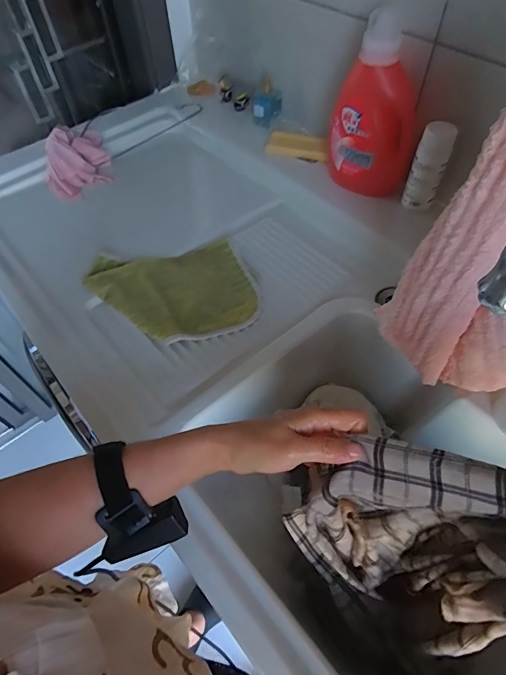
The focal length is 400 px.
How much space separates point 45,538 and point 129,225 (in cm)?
77.7

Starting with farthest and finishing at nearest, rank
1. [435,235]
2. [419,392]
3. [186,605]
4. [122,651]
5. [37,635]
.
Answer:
[186,605] → [419,392] → [435,235] → [122,651] → [37,635]

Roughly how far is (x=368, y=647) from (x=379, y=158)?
2.242ft

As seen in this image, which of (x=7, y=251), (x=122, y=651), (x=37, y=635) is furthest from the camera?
(x=7, y=251)

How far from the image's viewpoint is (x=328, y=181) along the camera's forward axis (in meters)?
0.745

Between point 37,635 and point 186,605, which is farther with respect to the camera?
point 186,605

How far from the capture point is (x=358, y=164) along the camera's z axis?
0.662 meters

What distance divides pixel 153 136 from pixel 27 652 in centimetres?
85.7

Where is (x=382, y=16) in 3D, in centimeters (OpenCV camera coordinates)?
(17.2, -42.8, 53.7)

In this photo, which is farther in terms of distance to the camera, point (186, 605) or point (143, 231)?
point (186, 605)

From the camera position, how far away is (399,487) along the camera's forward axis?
0.302m

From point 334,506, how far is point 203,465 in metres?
0.113

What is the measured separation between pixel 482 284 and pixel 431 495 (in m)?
0.152

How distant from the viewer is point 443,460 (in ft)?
0.924

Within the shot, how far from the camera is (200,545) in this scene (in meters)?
0.395

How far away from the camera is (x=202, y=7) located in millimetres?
819

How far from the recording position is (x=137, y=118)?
34.18 inches

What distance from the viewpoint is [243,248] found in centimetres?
68.1

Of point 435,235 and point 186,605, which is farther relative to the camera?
point 186,605

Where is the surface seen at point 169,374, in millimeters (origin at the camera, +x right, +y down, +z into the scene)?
(-115, 51, 555)

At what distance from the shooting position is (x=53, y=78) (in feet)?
2.644

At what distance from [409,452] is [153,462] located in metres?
0.196

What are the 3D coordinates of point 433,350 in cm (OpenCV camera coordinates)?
(19.9, 1.5, 44.4)
